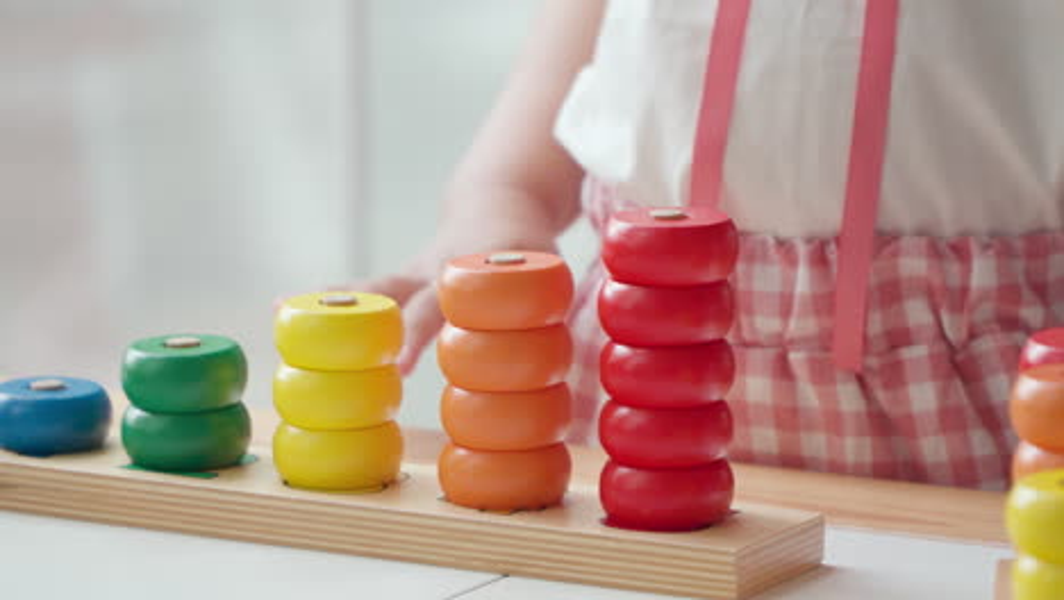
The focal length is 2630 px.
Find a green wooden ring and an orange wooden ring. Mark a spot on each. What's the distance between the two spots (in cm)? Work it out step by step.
Green wooden ring: at (187, 439), depth ≈ 83.6 cm
Orange wooden ring: at (505, 292), depth ≈ 78.0 cm
Offset in the image plane ≈ 11.2 cm
Depth offset = 83.6 - 78.0 = 5.6 cm
Distance = √(offset in the image plane² + depth offset²) = √(11.2² + 5.6²) = 12.5 cm
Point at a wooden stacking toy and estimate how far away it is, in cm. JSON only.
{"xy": [667, 369], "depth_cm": 76.5}
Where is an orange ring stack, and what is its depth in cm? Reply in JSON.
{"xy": [505, 380], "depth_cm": 78.6}
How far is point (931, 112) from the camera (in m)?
0.917
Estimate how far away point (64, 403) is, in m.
0.858
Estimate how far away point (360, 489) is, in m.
0.817
